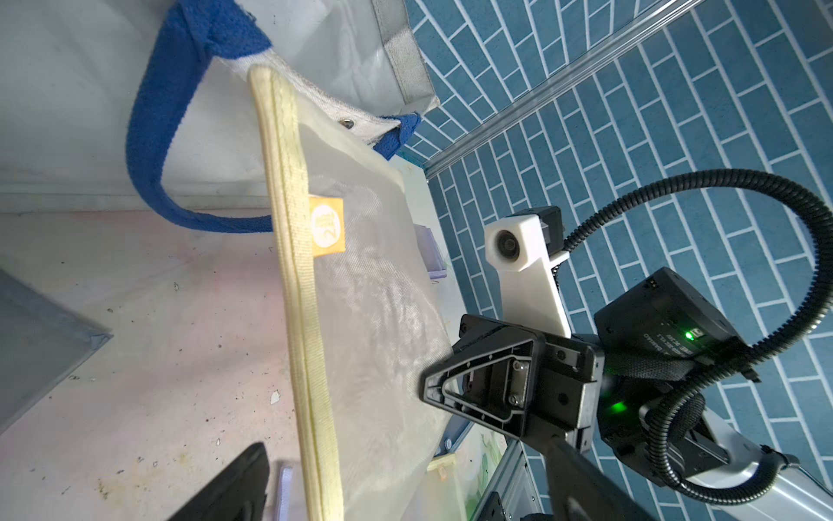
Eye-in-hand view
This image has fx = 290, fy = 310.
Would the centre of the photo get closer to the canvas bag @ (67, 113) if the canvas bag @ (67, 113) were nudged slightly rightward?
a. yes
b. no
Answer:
a. yes
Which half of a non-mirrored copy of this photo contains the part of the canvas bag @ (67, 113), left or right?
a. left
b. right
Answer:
a. left
